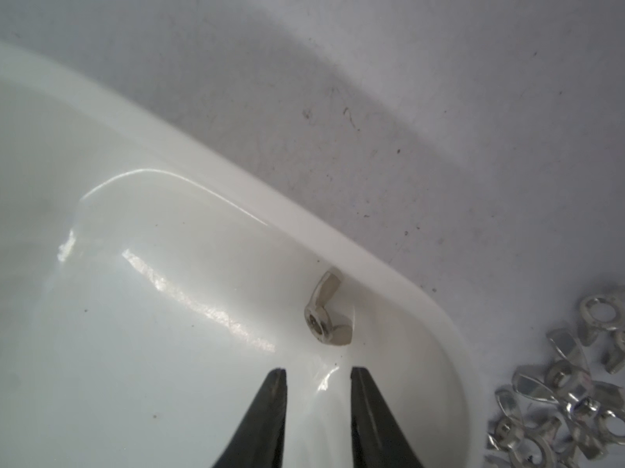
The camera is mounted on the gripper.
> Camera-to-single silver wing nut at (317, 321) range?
About 12.4 centimeters.
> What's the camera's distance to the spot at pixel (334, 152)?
About 11.1 centimeters.
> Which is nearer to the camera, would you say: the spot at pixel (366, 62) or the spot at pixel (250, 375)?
The spot at pixel (366, 62).
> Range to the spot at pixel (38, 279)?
About 11.1 centimeters.
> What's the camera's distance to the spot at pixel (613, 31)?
About 10.9 centimeters.
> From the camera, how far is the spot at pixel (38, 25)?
About 9.7 centimeters.
